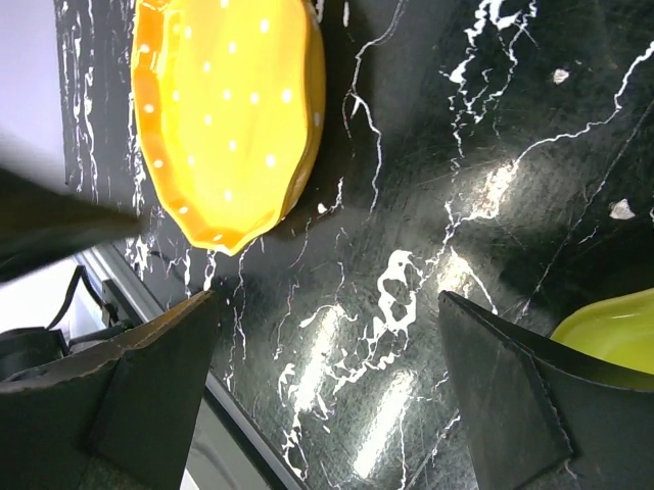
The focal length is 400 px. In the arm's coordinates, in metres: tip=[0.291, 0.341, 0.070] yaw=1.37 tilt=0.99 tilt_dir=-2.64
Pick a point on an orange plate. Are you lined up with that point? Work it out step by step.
Orange plate: pixel (228, 71)
Going straight down, the gripper lands at: (411, 274)
Offset right in the picture ≈ -0.121 m
Offset up in the picture ≈ 0.108 m
Picture right, in the arm's axes = (cos(yaw), sin(yaw)) = (cos(1.37), sin(1.37)) = (0.199, 0.980)
Picture up, in the arm's axes = (-sin(yaw), cos(yaw)) = (-0.980, 0.199)
Move = offset right · picture right + offset up · picture up = -0.121 · (0.199, 0.980) + 0.108 · (-0.980, 0.199) = (-0.130, -0.097) m
Goal = tip + move = (0.291, 0.341) + (-0.130, -0.097) = (0.161, 0.244) m
Length of the move = √((-0.130)² + (-0.097)²) = 0.162 m
Lined up (within 0.02 m)? 0.162 ≥ 0.02, so no
